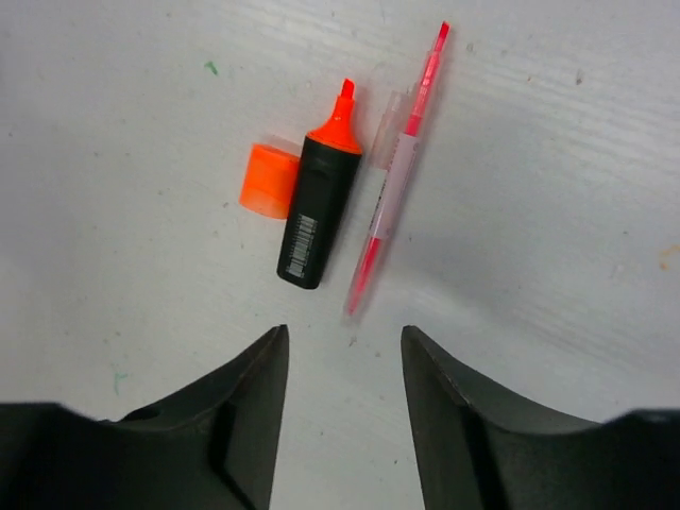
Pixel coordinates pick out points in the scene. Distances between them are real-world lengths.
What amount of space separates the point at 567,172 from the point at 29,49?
295 millimetres

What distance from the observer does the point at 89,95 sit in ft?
0.77

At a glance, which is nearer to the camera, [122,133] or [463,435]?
[463,435]

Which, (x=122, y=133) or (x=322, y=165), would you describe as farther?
(x=122, y=133)

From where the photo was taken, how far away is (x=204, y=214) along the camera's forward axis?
0.23m

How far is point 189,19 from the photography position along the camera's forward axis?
202 millimetres

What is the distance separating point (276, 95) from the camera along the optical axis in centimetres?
19.9

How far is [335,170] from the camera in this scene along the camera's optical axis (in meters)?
0.18

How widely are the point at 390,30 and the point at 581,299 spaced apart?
142 mm

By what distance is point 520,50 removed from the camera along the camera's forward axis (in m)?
0.16

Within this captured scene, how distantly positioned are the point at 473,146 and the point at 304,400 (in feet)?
0.55

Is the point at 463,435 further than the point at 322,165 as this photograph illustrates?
No

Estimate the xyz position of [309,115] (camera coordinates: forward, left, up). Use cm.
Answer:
(19.7, 1.8, 6.9)

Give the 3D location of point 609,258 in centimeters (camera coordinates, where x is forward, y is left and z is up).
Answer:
(17.3, -10.9, 0.1)

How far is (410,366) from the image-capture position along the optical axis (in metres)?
0.12

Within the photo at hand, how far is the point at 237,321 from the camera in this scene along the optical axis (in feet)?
0.81

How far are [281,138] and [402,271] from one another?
8.8cm

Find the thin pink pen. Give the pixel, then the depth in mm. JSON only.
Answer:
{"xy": [402, 170], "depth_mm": 185}
